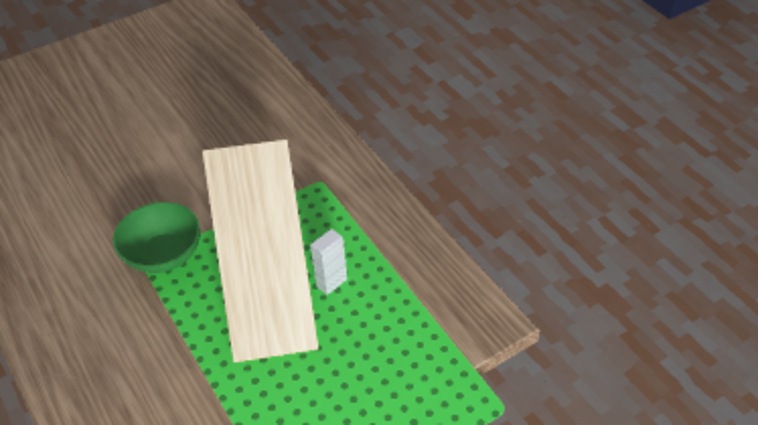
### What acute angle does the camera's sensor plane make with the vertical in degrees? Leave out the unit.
48

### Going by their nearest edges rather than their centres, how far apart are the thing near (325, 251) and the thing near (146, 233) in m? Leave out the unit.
0.155

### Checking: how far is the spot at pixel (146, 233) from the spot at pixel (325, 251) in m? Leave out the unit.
0.269

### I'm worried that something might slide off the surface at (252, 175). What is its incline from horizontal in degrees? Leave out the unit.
37

